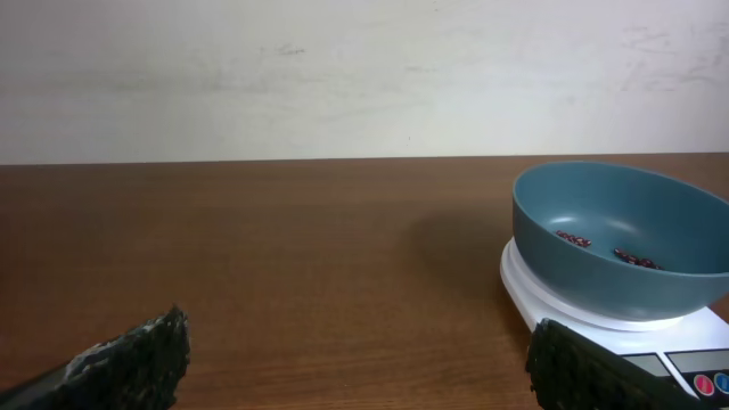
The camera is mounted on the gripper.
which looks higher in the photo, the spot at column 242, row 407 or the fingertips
the fingertips
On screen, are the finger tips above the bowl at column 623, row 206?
no
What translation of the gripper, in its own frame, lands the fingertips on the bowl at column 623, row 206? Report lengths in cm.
25.4 right; 8.7 down; 25.3 forward
